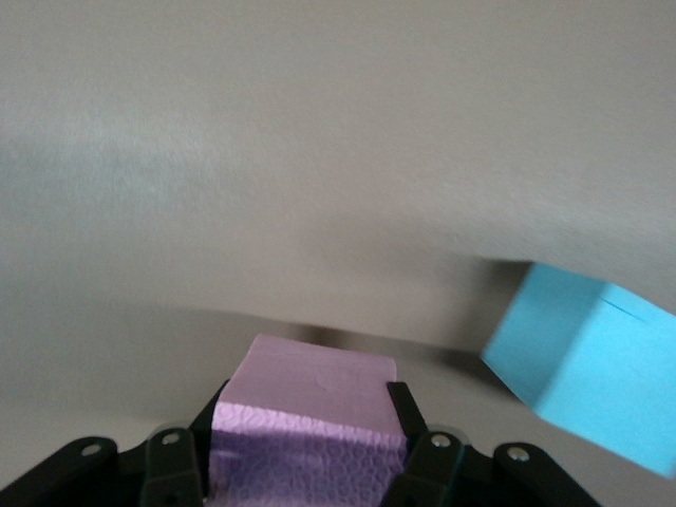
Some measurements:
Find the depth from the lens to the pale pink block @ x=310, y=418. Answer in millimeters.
Looks like 113 mm.
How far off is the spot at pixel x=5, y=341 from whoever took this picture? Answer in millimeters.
Estimated at 215 mm.
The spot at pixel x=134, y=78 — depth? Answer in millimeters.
It's 200 mm away.
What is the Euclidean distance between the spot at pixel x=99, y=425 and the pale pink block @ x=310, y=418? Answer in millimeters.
170 mm
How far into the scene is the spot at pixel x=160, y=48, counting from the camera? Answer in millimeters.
Looks like 198 mm.
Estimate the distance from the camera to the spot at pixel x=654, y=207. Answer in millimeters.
Roughly 209 mm from the viewpoint.
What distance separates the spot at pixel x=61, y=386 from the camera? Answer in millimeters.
Depth: 218 mm.
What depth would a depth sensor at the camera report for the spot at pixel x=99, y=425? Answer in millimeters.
Approximately 221 mm.
